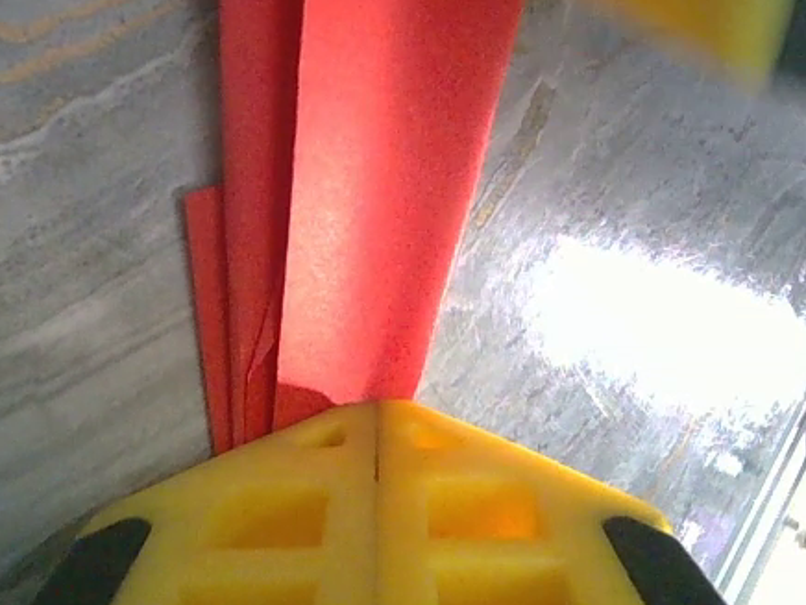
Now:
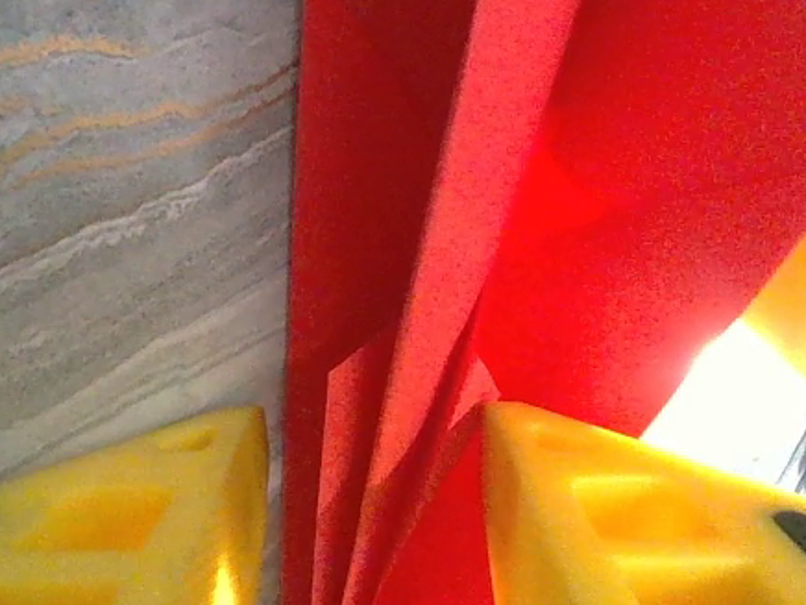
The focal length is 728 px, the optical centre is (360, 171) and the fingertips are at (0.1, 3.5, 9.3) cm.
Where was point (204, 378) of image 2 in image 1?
[72, 394]
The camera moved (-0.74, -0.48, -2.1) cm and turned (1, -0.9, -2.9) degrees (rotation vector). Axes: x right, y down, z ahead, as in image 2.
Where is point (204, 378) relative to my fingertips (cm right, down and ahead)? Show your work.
Match in image 1: (72, 394)
Lens distortion: small
With the camera's turn undone = (72, 394) rotated by (-1, 0.9, 2.9) degrees = (72, 392)
Disparity in x = 72 - 204 = -132 px
Pixels from centre = 72 - 360 = -288 px
Depth = (focal length * move right - pixels from centre * move ahead) / disparity = (728 * (-0.74) - (-288) * (-2.1)) / (-132) = (-538.72 - 604.8) / (-132) = -1143.52 / (-132) = 8.7 cm
Right of the camera = (x - centre x) * depth / focal length = (204 - 360) * 8.7 / 728 = -1.9 cm
Down from the camera = (y - centre y) * depth / focal length = (378 - 171) * 8.7 / 728 = 2.5 cm
From the fingertips = (right, down, depth) - fingertips = (-1.9, 2.5, 8.7) - (0.1, 3.5, 9.3) = (-2.0, -1.0, -0.6) cm
Would the fingertips close on that exact spot? maybe
